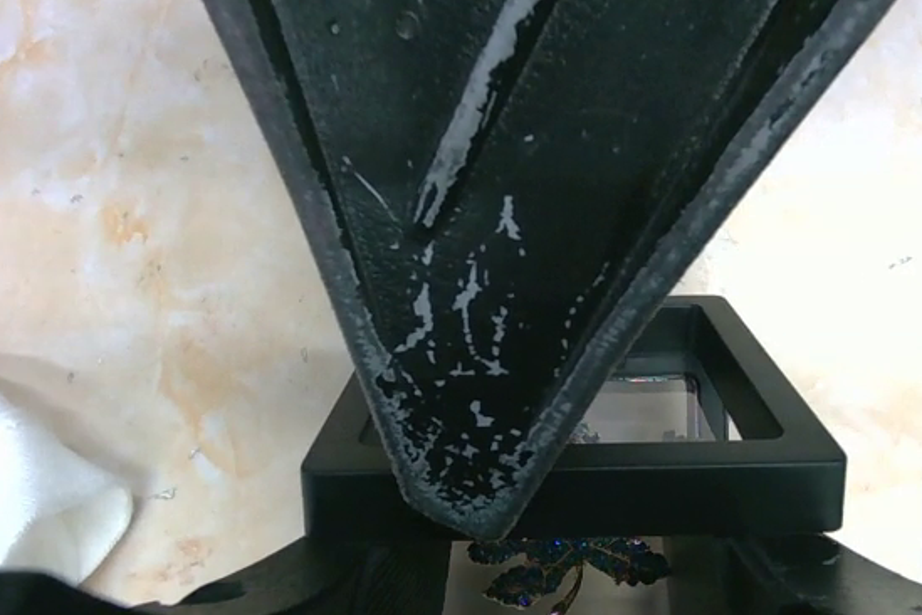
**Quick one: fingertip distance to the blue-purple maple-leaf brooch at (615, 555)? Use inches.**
0.9 inches

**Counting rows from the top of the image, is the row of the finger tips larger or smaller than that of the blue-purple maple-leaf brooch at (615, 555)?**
smaller

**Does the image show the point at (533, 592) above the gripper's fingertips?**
no

